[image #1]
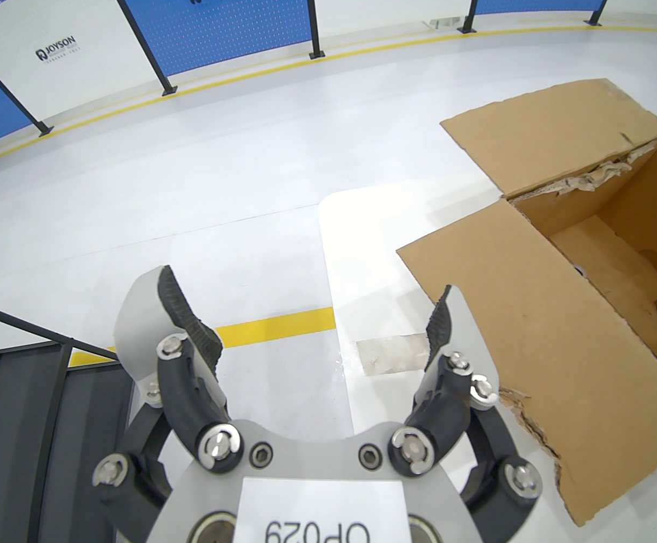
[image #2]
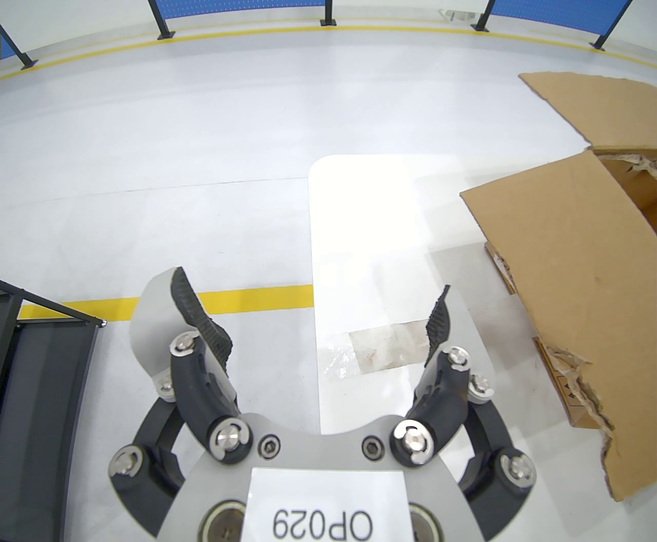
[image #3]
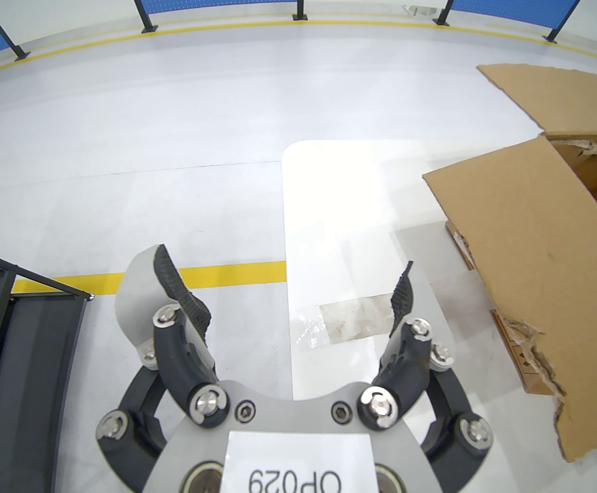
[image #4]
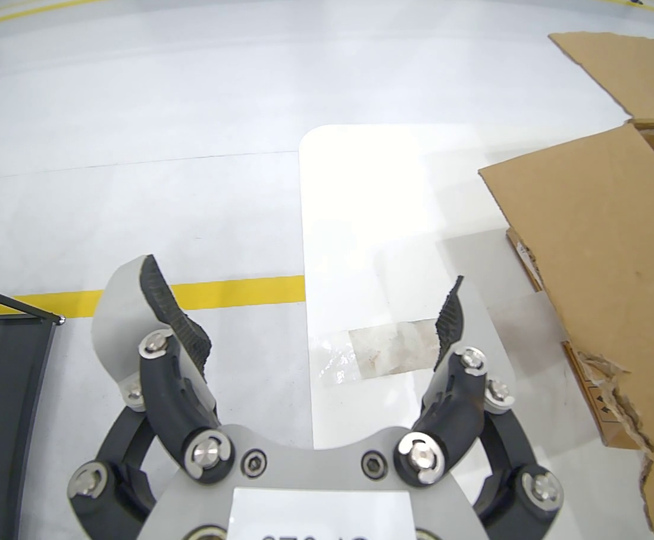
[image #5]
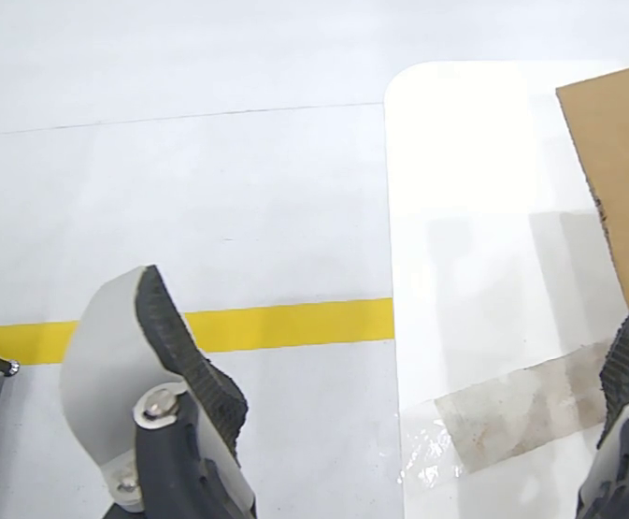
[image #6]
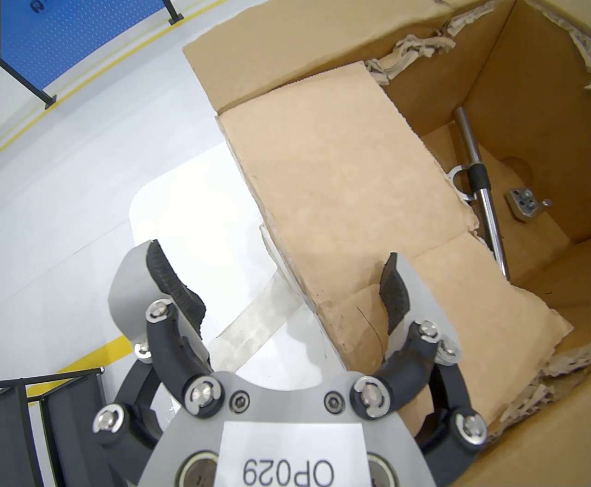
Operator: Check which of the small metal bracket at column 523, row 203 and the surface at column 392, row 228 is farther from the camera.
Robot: The small metal bracket at column 523, row 203
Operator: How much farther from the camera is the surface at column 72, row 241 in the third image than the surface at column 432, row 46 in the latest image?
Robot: 0.84m
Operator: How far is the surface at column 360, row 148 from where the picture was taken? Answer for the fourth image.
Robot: 0.39m
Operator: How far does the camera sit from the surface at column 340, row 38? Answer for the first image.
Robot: 2.36m
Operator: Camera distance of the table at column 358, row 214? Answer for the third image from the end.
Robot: 0.34m
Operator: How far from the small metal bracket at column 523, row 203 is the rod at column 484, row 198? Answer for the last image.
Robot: 0.06m
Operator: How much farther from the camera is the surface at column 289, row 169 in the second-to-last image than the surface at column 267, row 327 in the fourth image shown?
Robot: 0.27m
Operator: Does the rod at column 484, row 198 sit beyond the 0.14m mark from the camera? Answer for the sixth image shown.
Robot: Yes
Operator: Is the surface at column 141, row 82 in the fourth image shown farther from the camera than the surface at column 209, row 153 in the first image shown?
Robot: No
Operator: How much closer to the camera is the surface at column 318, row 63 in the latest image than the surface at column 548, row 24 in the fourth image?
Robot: 1.78m
